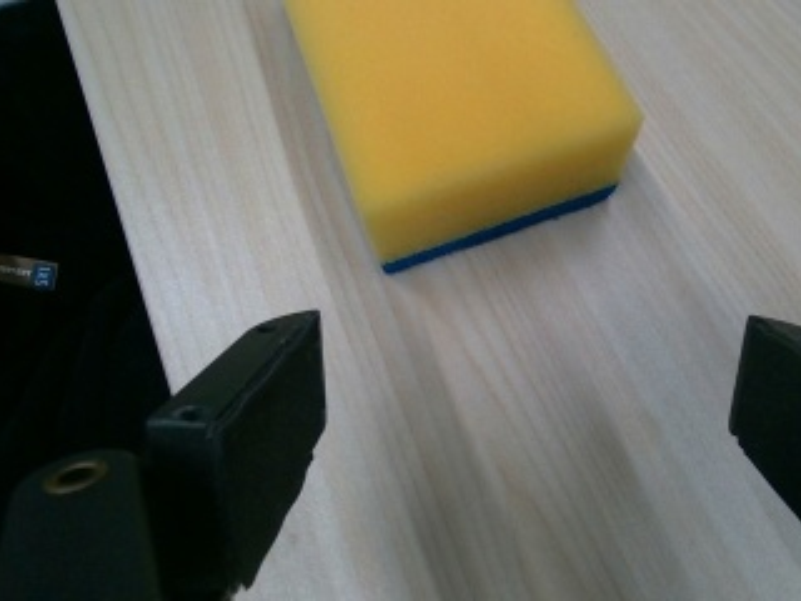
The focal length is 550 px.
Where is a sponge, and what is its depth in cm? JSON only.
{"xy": [481, 111], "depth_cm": 12.8}
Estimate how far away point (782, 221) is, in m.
0.157
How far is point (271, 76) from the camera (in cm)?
17.2
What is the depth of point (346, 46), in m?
0.135
